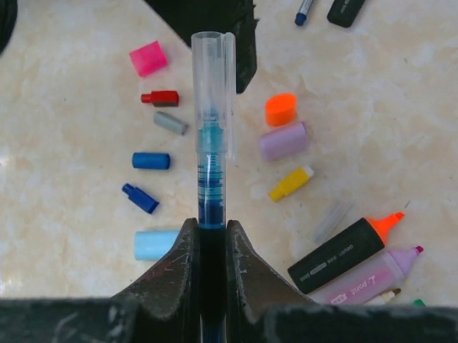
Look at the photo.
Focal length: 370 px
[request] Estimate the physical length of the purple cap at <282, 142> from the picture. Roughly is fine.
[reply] 0.04 m
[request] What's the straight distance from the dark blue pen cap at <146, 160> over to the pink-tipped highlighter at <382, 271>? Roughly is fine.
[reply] 0.21 m
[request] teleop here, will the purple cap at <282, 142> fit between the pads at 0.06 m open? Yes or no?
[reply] yes
